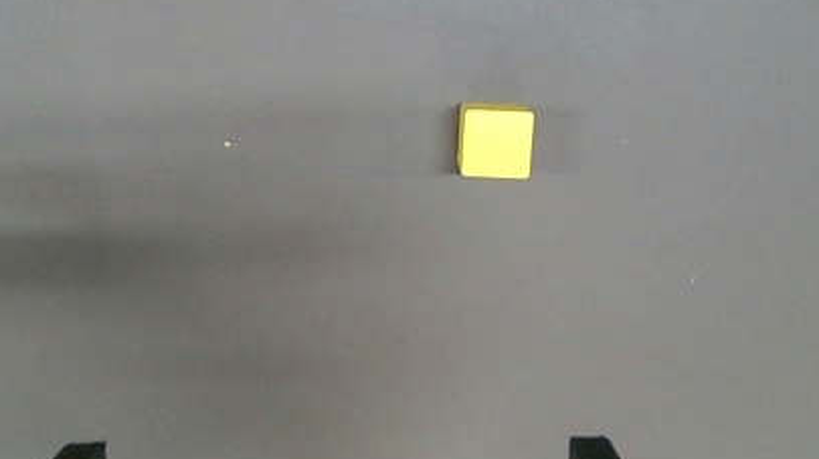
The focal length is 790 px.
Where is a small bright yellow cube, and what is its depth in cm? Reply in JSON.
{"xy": [496, 134], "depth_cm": 56.6}
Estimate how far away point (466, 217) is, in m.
0.625
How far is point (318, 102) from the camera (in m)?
0.610
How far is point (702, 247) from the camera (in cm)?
62.4
